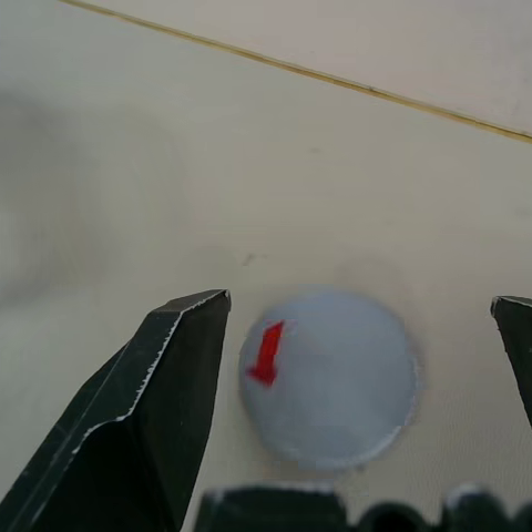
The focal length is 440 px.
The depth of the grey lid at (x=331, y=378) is 13 cm.
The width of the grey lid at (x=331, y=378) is 5 cm.
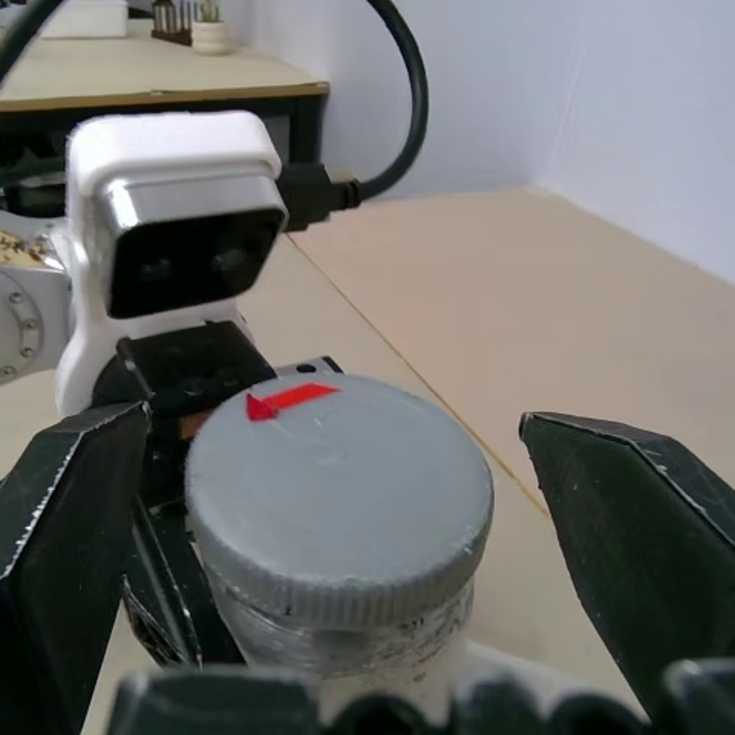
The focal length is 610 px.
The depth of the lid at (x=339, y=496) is 9 cm.
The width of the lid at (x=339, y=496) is 5 cm.
